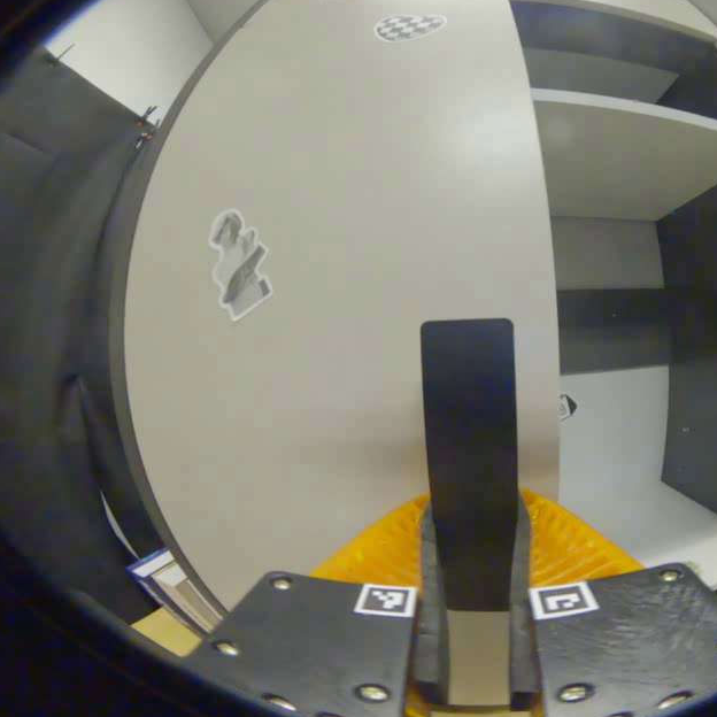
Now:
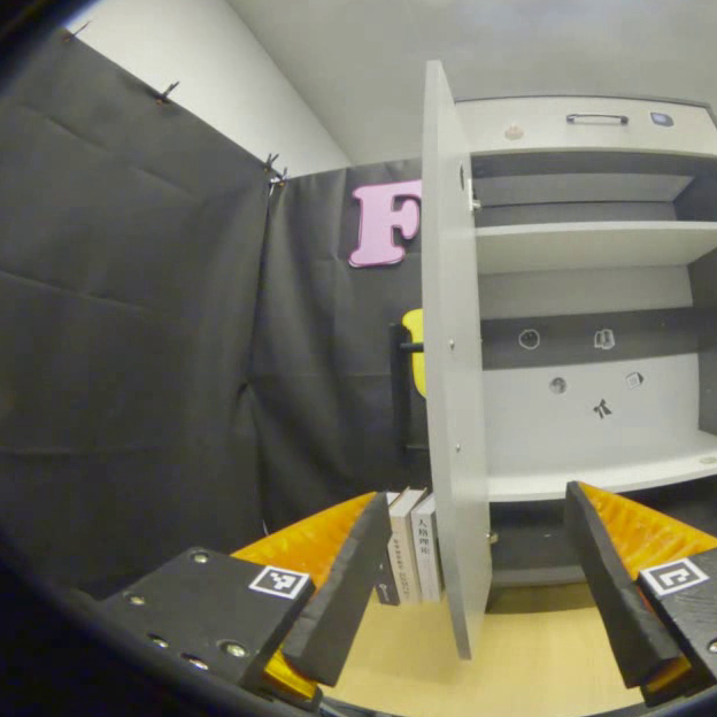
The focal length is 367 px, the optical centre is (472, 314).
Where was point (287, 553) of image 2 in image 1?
on the gripper
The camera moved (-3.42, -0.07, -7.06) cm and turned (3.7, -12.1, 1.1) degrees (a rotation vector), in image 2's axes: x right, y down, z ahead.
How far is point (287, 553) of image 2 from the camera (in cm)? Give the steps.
Same point in image 1: it moves with the camera, so can't triangulate
Depth by eye ~ 6.7 cm
